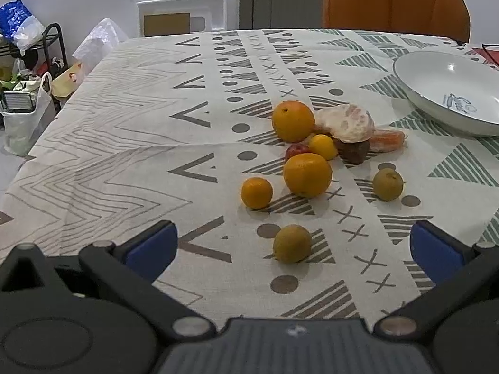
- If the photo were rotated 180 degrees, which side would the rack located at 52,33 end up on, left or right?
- Right.
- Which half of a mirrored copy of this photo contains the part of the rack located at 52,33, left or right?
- Right.
